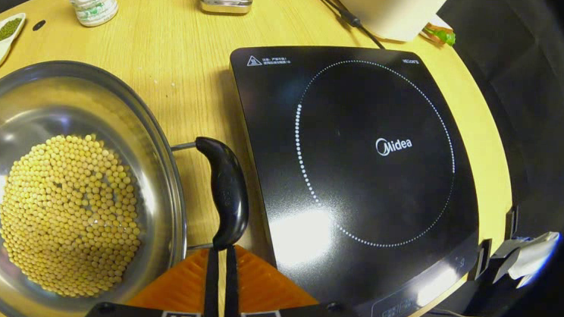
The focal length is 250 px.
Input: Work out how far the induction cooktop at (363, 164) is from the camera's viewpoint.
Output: 193 mm
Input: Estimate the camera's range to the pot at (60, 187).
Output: 152 mm
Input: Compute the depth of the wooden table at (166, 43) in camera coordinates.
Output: 240 mm
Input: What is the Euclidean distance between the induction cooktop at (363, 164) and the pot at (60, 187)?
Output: 271 mm
